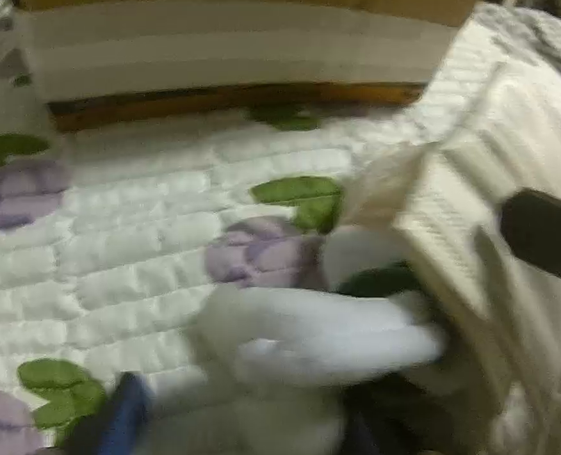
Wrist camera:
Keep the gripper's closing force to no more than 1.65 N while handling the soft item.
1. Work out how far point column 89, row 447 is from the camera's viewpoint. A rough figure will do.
0.07 m
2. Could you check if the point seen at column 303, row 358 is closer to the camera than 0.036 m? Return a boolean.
false
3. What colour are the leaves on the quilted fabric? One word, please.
Green
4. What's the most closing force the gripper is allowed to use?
1.65 N
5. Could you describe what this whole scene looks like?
A white quilted fabric with purple flowers and green leaves covers the surface. A soft, blurry white object sits near the lower middle, with a pale cream ribbed or pleated item to the right. A striped box-like object with a brown edge runs along the top.
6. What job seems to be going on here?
The gripper seems to be handling a soft white item on a quilted cover.
